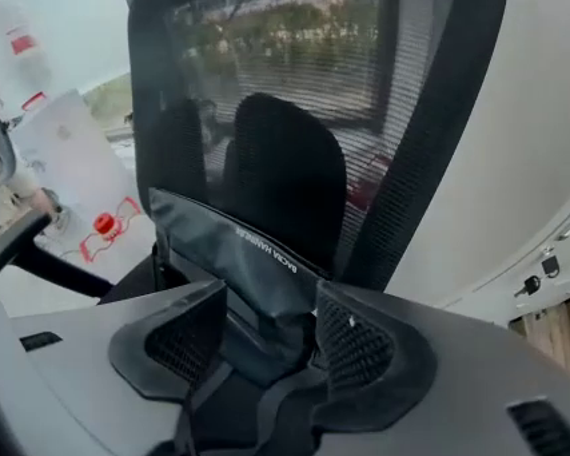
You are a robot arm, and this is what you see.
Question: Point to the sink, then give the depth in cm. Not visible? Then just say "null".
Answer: null

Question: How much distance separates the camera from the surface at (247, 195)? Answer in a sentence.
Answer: The surface at (247, 195) has a depth from the camera of 22.8cm.

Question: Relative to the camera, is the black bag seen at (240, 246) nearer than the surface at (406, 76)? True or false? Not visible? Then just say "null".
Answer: false

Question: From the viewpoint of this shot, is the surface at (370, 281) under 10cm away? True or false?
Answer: false

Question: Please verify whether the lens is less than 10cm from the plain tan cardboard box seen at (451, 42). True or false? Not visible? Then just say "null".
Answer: null

